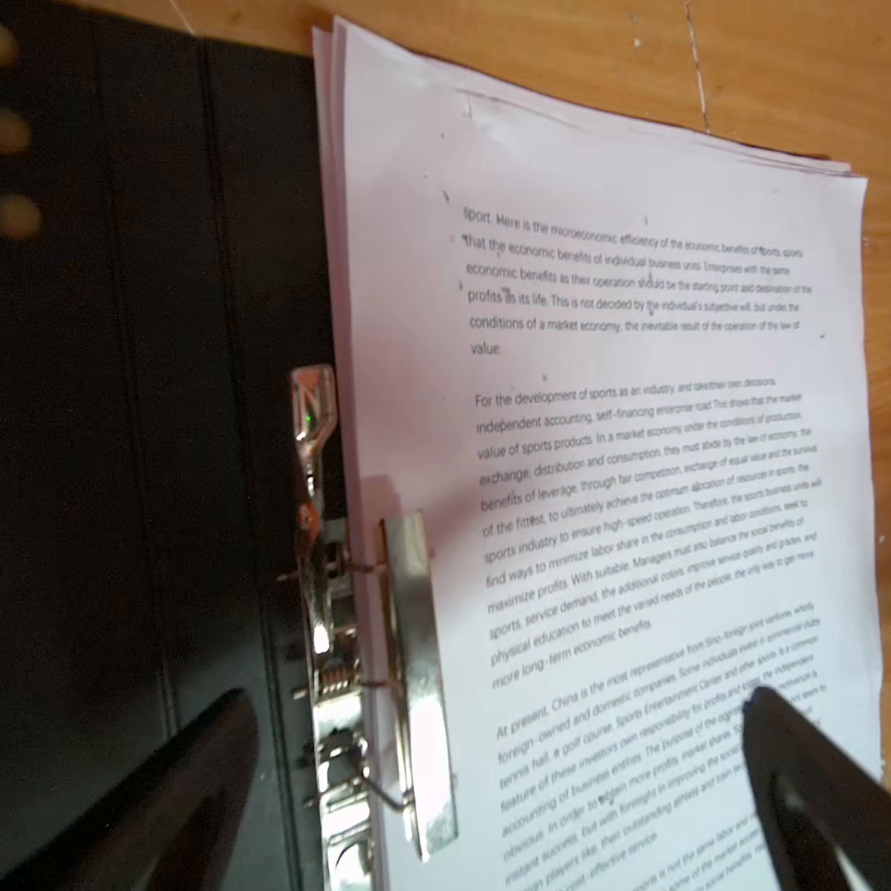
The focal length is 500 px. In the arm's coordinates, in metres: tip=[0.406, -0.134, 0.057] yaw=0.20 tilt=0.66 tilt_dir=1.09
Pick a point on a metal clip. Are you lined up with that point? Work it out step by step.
Metal clip: at (404, 678)
Where the gripper would land if lowered vertically: (450, 672)
Offset right in the picture ≈ -0.011 m
Offset up in the picture ≈ 0.001 m
Picture right, in the arm's axes = (cos(yaw), sin(yaw)) = (cos(0.20), sin(0.20)) = (0.980, 0.199)
Picture up, in the arm's axes = (-sin(yaw), cos(yaw)) = (-0.199, 0.980)
Move = offset right × picture right + offset up × picture up = -0.011 × (0.980, 0.199) + 0.001 × (-0.199, 0.980) = (-0.011, -0.001) m
Goal = tip + move = (0.406, -0.134) + (-0.011, -0.001) = (0.395, -0.135) m
Length of the move = √((-0.011)² + (-0.001)²) = 0.011 m
Lined up (within 0.02 m)? 0.011 < 0.02, so yes
